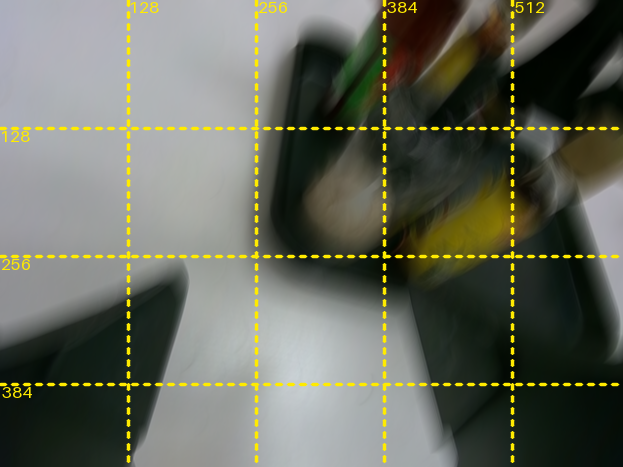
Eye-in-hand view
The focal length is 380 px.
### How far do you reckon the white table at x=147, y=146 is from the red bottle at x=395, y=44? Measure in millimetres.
178 millimetres

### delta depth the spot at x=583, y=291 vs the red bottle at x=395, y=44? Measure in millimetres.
114 millimetres

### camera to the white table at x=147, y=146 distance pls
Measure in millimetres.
240 millimetres

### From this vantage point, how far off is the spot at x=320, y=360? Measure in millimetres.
231 millimetres

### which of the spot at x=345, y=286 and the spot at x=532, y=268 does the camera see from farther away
the spot at x=532, y=268

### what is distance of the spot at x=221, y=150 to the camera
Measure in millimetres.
264 millimetres

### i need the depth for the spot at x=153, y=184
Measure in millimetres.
231 millimetres

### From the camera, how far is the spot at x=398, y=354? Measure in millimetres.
257 millimetres

